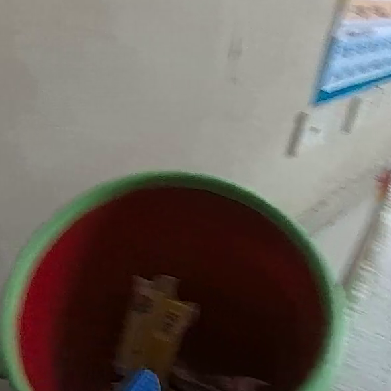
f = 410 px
Estimate the true distance between the yellow packet at (154, 325) and the pale patterned wall at (64, 0). Measure in m.
Approx. 0.306 m
Can you tell how far the yellow packet at (154, 325) is from the camera? Measure in m.
Approx. 0.396 m
What's the camera's distance to the pale patterned wall at (64, 0)? Measure in m.
Approx. 0.299 m
Say the depth of the surface at (279, 346). Measure in m.
Approx. 0.355 m
which one closer to camera, the surface at (196, 346) or the surface at (361, 320)?
The surface at (361, 320)
